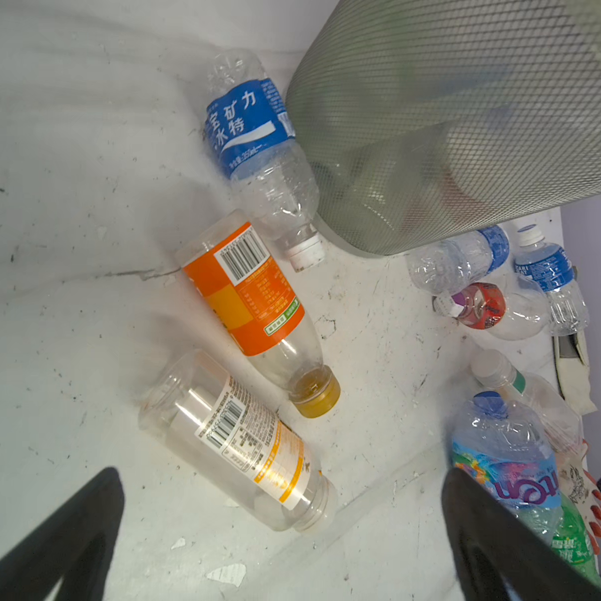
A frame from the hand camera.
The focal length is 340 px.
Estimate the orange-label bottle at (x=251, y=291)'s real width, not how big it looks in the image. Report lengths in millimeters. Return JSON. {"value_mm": 54}
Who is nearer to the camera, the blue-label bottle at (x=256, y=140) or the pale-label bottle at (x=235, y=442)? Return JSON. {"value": "pale-label bottle"}
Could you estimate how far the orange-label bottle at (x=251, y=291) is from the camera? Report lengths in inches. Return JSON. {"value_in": 9}
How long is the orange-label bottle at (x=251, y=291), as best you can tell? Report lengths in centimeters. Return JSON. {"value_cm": 16}
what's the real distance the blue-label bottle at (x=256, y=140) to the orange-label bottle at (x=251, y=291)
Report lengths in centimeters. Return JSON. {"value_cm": 11}
